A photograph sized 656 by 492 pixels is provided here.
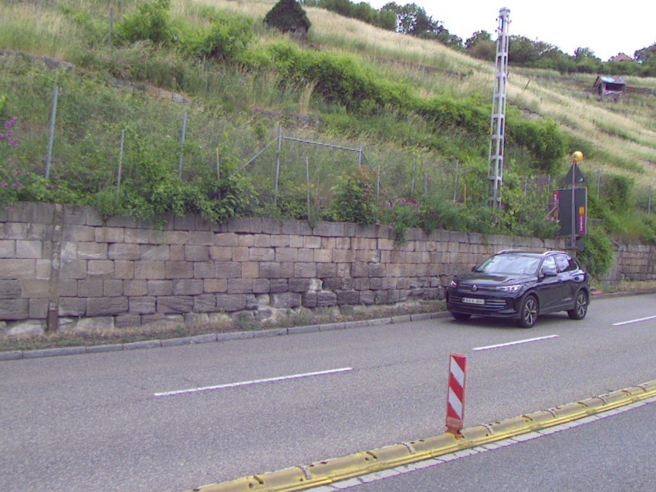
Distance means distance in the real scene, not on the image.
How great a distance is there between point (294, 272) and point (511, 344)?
14.3 ft

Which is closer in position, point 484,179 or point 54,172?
point 54,172

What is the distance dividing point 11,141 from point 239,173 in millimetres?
5256

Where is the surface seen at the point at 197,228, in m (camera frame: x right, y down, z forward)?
(-2.44, -0.32, 11.07)

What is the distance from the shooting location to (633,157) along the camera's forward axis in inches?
1645

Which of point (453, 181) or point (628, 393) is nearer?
point (628, 393)

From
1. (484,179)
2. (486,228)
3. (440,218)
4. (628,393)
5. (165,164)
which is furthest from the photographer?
(484,179)

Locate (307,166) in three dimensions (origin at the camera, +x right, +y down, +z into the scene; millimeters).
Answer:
(-556, -1920, 15387)

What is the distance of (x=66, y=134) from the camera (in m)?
12.3

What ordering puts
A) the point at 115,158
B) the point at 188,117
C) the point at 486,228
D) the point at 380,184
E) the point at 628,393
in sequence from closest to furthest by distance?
the point at 628,393, the point at 115,158, the point at 188,117, the point at 380,184, the point at 486,228

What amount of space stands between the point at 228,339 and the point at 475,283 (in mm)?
6605

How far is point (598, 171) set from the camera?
2800cm

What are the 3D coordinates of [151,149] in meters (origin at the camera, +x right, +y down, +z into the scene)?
(-3.16, -1.65, 10.54)

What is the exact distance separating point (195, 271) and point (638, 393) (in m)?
7.13

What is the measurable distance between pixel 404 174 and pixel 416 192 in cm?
199

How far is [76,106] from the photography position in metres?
11.0

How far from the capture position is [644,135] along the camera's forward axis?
58144 millimetres

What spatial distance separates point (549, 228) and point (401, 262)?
8.86m

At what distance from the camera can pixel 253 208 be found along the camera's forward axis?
1223cm

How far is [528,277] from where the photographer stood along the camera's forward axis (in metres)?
14.2

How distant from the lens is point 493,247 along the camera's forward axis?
1872cm

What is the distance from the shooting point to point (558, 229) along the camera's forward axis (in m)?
22.4

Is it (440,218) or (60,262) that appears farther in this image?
(440,218)
